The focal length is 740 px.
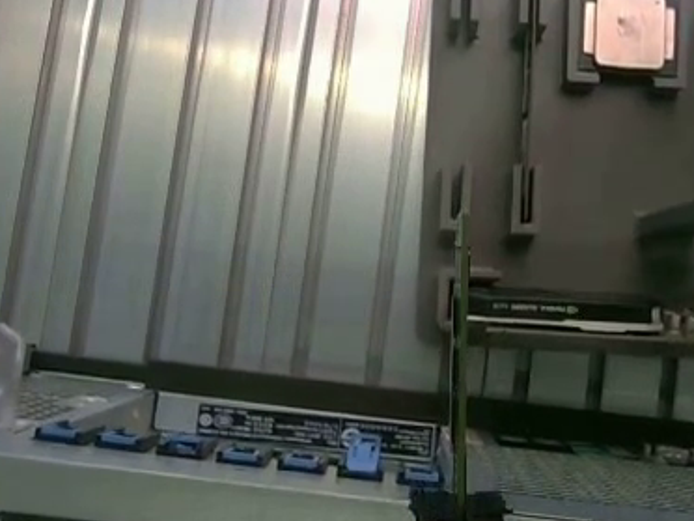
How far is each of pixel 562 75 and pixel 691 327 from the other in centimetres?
15.3

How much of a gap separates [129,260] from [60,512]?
19.3 cm

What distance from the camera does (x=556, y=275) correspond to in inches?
14.87

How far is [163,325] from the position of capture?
40.3 cm

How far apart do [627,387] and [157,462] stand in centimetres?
25.7

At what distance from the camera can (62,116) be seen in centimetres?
41.4

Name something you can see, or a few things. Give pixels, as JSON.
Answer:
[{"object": "ram", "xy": [459, 346]}]

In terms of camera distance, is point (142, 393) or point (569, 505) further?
point (142, 393)

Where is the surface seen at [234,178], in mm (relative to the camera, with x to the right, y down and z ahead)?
(-60, -45, 406)

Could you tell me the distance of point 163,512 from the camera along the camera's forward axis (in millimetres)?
229

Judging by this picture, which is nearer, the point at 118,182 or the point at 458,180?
the point at 458,180

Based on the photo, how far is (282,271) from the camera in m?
0.401

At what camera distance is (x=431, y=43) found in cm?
39.6

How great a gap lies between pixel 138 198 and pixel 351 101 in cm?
12.6

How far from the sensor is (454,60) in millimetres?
393

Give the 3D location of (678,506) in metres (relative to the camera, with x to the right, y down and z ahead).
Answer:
(0.116, 0.086, 0.248)

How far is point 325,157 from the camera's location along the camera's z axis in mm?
404
